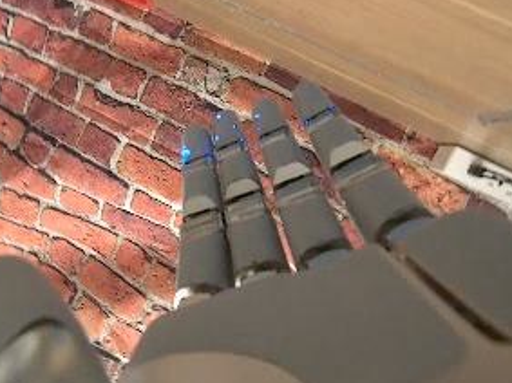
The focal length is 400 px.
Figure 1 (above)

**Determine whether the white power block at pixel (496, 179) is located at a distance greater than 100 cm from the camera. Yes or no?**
No

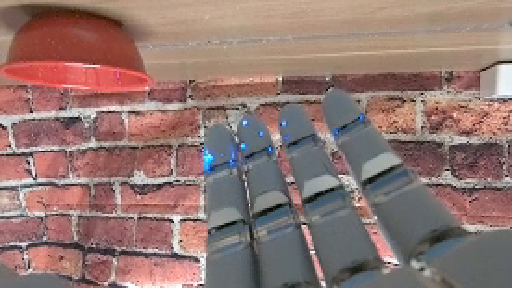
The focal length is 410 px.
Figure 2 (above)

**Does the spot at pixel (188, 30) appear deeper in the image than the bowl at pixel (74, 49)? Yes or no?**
Yes

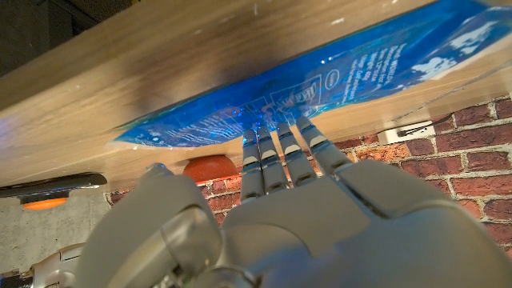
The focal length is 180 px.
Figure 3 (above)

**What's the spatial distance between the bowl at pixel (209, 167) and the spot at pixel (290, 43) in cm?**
The vector from the bowl at pixel (209, 167) to the spot at pixel (290, 43) has a length of 33.8 cm.

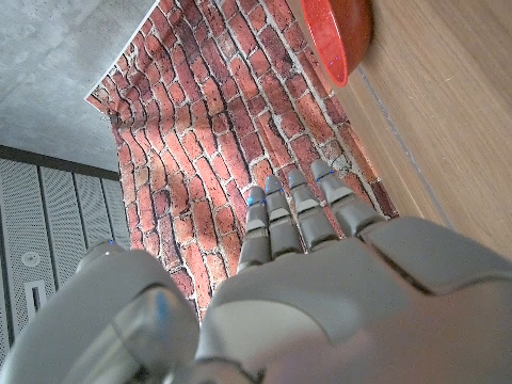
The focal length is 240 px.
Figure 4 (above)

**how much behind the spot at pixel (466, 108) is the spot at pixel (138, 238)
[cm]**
The spot at pixel (138, 238) sits deeper in the scene than the spot at pixel (466, 108), by 59.9 cm.

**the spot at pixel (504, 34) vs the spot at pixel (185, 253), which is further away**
Between the spot at pixel (504, 34) and the spot at pixel (185, 253), the more distant from the lens is the spot at pixel (185, 253).

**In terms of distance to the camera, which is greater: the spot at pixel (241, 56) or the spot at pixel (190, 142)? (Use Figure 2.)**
Between the spot at pixel (241, 56) and the spot at pixel (190, 142), the object deeper in the scene is the spot at pixel (190, 142).

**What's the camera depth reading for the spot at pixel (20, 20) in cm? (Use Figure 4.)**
The distance between the lens and the spot at pixel (20, 20) is 84.1 cm.

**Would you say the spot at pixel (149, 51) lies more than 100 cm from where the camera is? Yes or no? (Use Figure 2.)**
No

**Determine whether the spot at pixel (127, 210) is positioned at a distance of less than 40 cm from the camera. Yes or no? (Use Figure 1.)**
No

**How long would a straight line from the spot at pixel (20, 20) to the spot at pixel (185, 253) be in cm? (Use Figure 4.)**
The spot at pixel (185, 253) lies at a distance from the spot at pixel (20, 20) of about 97.9 cm.

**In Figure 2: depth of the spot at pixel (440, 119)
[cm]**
Seen from the camera, the spot at pixel (440, 119) lies at a depth of 74.1 cm.

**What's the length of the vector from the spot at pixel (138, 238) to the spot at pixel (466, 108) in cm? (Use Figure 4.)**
Measured point to point, the spot at pixel (138, 238) and the spot at pixel (466, 108) are 89.0 cm apart.

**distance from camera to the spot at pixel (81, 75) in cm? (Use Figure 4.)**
Relative to the camera, the spot at pixel (81, 75) sits at a depth of 108.3 cm.

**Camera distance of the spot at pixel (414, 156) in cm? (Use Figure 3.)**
Seen from the camera, the spot at pixel (414, 156) lies at a depth of 64.1 cm.

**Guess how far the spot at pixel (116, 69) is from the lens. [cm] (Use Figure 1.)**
The distance between the camera and the spot at pixel (116, 69) comes out to 78.9 cm.

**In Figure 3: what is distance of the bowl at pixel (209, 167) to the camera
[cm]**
Seen from the camera, the bowl at pixel (209, 167) lies at a depth of 39.9 cm.

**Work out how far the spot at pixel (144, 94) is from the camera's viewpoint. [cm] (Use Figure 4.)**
Along the camera's viewing axis, the spot at pixel (144, 94) is 106.0 cm out.

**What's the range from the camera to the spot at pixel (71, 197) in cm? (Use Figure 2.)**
Relative to the camera, the spot at pixel (71, 197) sits at a depth of 90.4 cm.

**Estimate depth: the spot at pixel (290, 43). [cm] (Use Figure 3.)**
Along the camera's viewing axis, the spot at pixel (290, 43) is 9.4 cm out.

